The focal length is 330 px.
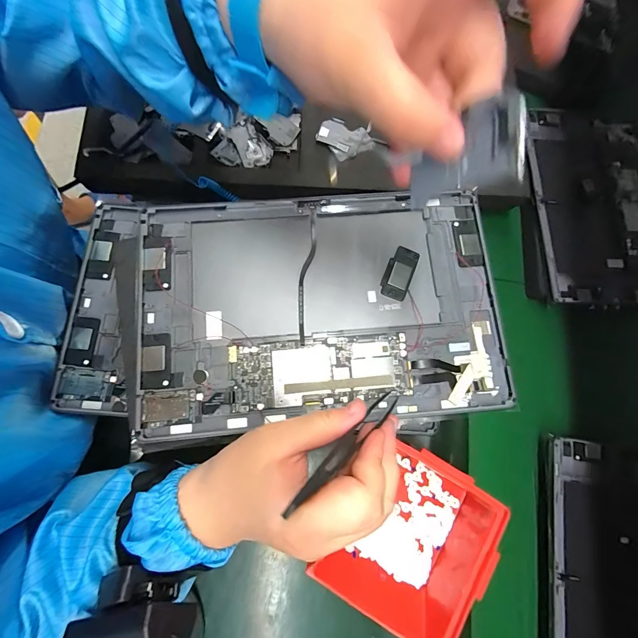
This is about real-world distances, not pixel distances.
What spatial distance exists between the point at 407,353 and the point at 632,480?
11.85 inches

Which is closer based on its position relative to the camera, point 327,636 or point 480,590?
point 480,590

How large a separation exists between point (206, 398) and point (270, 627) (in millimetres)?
241

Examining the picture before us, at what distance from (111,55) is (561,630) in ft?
1.87

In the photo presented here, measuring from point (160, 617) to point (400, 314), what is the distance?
22.3 cm

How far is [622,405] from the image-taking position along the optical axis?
0.48 m

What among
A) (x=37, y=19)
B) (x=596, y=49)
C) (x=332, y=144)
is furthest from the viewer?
(x=596, y=49)

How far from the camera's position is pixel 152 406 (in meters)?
0.22

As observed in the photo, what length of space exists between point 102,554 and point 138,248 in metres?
0.20

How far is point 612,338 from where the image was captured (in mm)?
461

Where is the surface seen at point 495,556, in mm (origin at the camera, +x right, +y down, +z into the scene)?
(140, 188, 265)

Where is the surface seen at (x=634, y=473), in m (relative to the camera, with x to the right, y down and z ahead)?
(0.315, 0.155, 0.335)

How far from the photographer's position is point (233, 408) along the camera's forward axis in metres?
0.23

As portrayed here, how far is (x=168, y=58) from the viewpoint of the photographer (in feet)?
0.62

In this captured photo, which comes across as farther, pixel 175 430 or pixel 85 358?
pixel 85 358

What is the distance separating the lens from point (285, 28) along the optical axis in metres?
0.14

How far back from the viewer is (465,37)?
0.14 meters

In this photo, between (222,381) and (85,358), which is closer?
(222,381)

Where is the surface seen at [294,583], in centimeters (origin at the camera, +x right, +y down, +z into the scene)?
(-2.3, 24.9, 31.5)

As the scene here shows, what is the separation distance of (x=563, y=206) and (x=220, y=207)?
41.0cm

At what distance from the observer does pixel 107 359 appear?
10.05 inches

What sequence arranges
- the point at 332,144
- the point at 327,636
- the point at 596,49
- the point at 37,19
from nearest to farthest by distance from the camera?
the point at 37,19 < the point at 327,636 < the point at 332,144 < the point at 596,49

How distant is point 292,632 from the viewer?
11.96 inches
